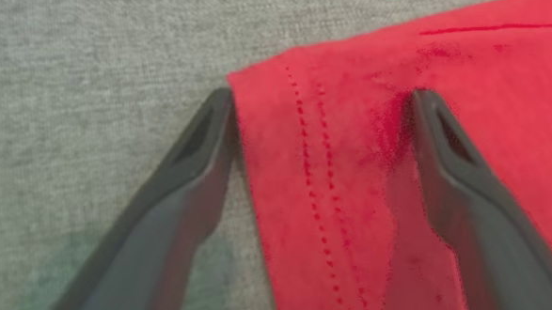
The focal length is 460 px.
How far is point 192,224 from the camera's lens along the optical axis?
0.266 ft

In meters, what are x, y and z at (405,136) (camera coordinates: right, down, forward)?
(0.029, -0.004, 0.102)

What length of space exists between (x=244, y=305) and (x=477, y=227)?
0.154ft

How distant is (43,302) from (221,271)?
1.25 inches

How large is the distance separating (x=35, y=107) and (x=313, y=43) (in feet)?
0.195

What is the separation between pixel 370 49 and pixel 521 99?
4.0 cm

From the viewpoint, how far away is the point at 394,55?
0.104 meters

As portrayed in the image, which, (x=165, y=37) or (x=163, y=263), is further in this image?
(x=165, y=37)

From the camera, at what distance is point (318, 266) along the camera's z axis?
97 millimetres

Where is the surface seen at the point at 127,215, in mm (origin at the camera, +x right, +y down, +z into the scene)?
(-23, 9, 76)

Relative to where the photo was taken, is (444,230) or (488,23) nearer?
(444,230)

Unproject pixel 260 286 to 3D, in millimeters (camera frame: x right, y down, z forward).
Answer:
(-3, 26, 97)

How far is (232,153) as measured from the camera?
9.4cm

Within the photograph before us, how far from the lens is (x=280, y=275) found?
0.096 metres

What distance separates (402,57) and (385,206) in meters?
0.035

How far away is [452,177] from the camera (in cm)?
8.0

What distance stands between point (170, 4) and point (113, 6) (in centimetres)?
1.2

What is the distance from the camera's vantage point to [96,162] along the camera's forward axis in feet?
0.306

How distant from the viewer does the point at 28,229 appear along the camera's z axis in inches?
3.55

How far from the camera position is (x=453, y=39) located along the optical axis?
0.108 meters

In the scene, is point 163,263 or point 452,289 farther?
point 452,289
